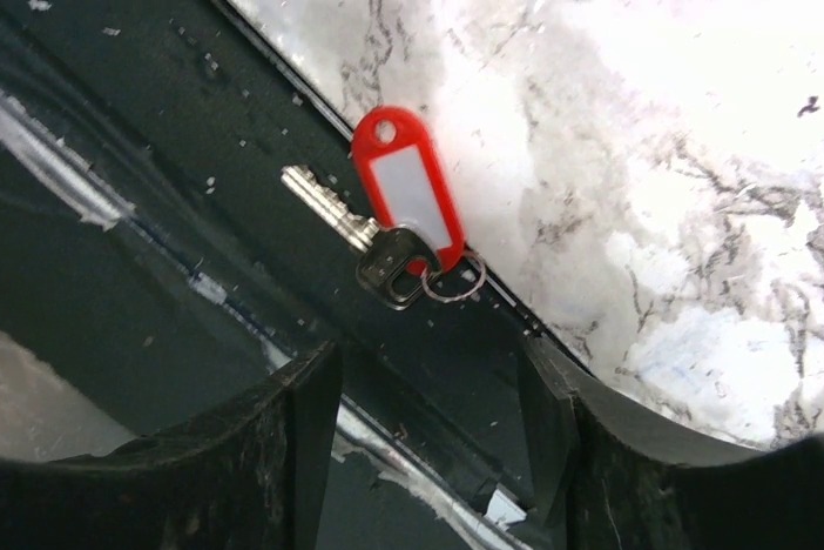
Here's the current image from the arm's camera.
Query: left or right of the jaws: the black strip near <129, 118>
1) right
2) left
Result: 2
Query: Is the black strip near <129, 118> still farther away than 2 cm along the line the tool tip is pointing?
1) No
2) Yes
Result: 2
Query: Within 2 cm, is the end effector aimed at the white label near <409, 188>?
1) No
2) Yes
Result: 1
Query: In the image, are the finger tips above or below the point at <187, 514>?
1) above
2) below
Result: 1
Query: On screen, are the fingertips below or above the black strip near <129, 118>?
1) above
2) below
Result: 2
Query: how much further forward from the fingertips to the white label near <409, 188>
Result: 1.2 in
